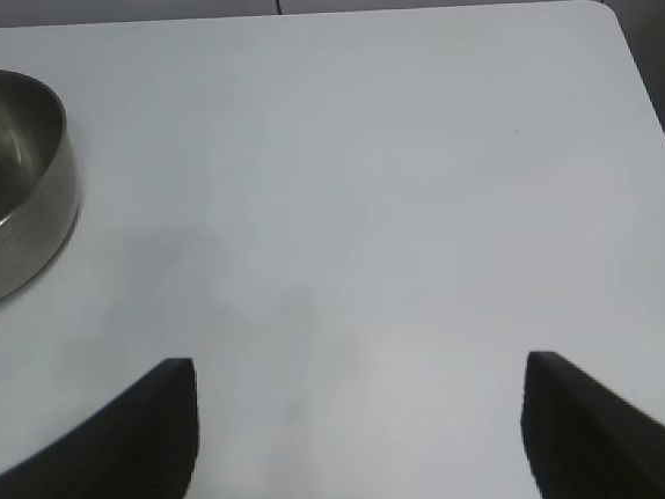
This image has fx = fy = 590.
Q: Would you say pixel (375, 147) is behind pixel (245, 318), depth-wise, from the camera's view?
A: Yes
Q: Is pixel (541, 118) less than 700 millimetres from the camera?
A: Yes
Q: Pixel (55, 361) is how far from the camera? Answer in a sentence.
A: It's 385 millimetres away.
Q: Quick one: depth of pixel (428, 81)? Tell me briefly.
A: Looks like 524 millimetres.
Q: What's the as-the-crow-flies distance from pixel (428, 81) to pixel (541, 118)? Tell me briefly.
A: Estimated: 104 millimetres.
